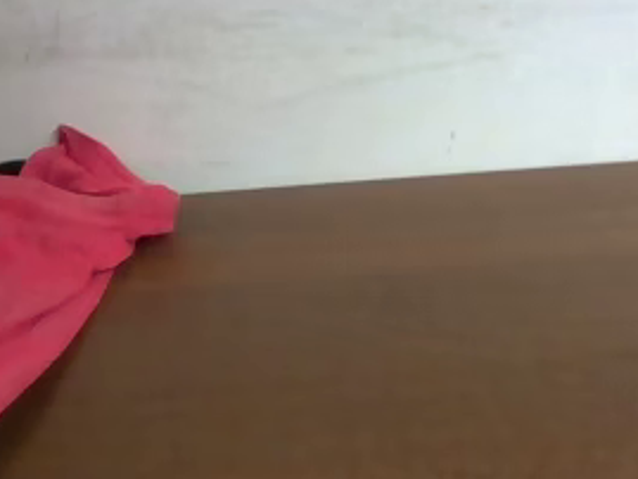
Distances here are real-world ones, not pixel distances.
Operator: From pixel <584, 46>, how far is pixel <522, 29>? Roughly is fine. Answer in a sentence.
Robot: I get 0.05 m.
Operator: How far does pixel <584, 46> lie from the point of view of this shot? Roughly is fine. Tell me briefly.
Robot: Roughly 0.60 m from the viewpoint.
Operator: what is the distance from camera to pixel <205, 164> minus the distance to pixel <311, 297>
Roughly is fine. Tell me briefly.
Robot: 0.15 m.
Operator: How far from the camera would you say pixel <72, 337> is? Roughly is fine. Answer in a sentence.
Robot: It's about 0.42 m away.
Operator: Can you tell if pixel <136, 454> is more than 0.7 m away from the camera? (Y/N)
Robot: N.
